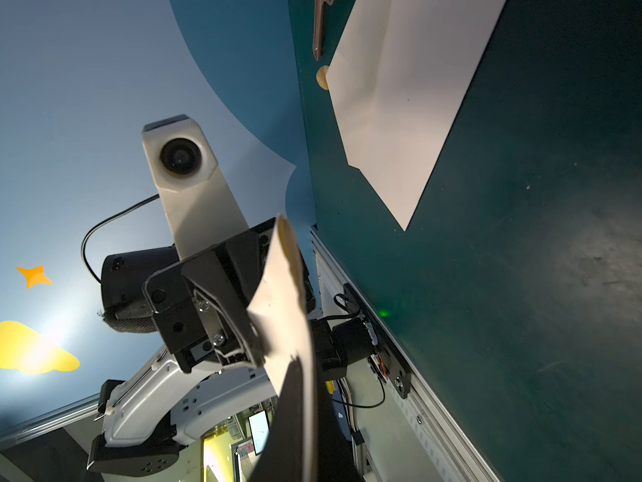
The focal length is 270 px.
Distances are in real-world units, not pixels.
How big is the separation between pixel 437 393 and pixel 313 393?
0.349m

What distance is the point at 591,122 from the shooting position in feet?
0.471

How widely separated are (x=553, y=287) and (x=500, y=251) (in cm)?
3.7

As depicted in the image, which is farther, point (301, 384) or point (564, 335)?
point (564, 335)

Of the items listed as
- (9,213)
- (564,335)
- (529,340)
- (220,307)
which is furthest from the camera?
(9,213)

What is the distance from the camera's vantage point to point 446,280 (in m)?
0.278

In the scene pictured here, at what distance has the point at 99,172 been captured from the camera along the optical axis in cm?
50.4

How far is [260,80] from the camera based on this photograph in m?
0.528

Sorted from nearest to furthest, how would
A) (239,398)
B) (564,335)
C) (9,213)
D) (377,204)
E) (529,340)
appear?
(564,335) → (529,340) → (377,204) → (239,398) → (9,213)

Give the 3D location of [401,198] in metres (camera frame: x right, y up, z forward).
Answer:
(0.088, 0.045, 0.307)

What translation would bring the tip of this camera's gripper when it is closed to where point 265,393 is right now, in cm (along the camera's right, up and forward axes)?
(-7.8, -16.5, 31.0)

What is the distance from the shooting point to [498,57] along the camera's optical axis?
173mm

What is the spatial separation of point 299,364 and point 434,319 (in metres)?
0.273

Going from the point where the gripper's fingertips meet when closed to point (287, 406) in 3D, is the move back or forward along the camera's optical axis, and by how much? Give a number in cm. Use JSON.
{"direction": "back", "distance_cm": 2.2}

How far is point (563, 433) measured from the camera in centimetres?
21.4

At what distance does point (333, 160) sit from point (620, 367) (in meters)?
0.373

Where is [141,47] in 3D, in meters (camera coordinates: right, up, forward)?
(-0.327, 0.328, 0.447)

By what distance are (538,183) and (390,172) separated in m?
0.151

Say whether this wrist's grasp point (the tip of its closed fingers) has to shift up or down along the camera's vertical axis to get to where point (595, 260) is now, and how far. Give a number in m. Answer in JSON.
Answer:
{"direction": "up", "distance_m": 0.036}

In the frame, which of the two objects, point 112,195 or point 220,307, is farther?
point 112,195

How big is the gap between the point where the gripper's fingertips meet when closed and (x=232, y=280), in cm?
7.7

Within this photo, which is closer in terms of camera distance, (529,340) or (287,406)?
(287,406)

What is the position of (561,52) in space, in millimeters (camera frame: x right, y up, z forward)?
(123, 90, 145)

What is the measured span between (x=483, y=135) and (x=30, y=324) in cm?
91.8

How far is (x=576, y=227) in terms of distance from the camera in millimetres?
164

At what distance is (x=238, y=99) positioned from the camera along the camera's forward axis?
0.530 metres

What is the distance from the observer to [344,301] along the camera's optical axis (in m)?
0.559
